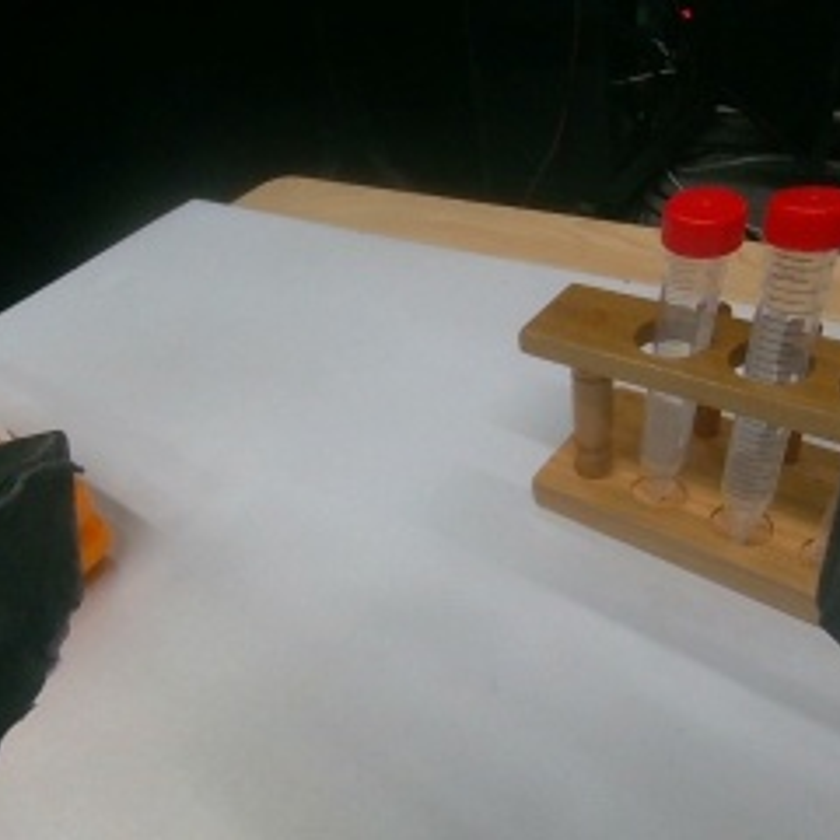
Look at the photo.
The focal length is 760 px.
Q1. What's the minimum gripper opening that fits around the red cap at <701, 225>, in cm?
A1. About 2.0 cm.

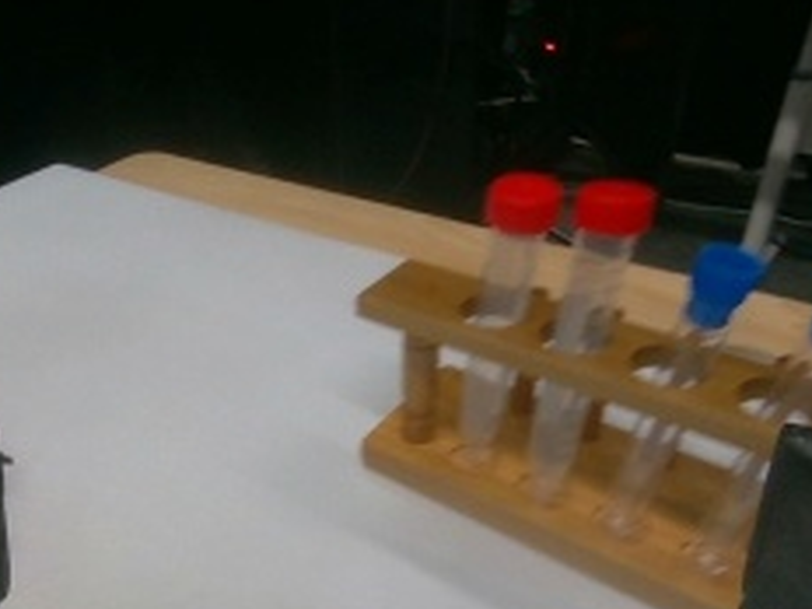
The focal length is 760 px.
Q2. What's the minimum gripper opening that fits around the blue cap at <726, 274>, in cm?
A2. About 1.4 cm.

